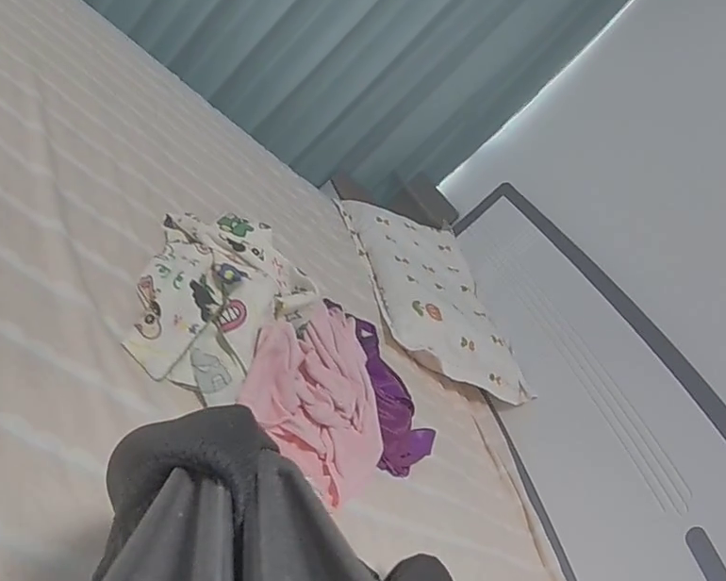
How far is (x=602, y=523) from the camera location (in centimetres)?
97.1

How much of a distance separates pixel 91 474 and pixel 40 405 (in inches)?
2.60

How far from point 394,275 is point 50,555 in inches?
40.70

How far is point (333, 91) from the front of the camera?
5.505 ft

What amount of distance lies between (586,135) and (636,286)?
0.62 m

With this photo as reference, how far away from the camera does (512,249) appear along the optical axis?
152.6 cm

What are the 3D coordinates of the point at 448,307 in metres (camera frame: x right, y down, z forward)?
(0.205, 0.041, 1.205)

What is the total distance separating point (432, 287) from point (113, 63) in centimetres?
93.4

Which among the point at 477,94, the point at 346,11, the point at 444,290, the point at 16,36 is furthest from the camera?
the point at 477,94

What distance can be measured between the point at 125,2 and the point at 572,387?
67.83 inches

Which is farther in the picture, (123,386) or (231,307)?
(231,307)

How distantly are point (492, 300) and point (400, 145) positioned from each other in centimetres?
75.1

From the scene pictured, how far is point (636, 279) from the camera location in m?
1.22

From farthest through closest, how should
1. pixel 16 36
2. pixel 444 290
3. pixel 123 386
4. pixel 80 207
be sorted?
pixel 444 290
pixel 16 36
pixel 80 207
pixel 123 386

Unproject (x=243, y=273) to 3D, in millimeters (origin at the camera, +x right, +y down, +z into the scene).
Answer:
(-139, -18, 569)

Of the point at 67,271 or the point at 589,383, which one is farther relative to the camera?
the point at 589,383

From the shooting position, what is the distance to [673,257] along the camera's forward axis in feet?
3.87

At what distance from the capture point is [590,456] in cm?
106.7

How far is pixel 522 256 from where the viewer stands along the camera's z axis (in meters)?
1.48

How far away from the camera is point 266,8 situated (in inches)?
56.52

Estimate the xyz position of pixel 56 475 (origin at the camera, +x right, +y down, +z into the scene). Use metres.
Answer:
(-0.206, 0.140, 0.295)

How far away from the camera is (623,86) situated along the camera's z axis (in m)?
1.56

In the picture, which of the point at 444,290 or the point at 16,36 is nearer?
the point at 16,36
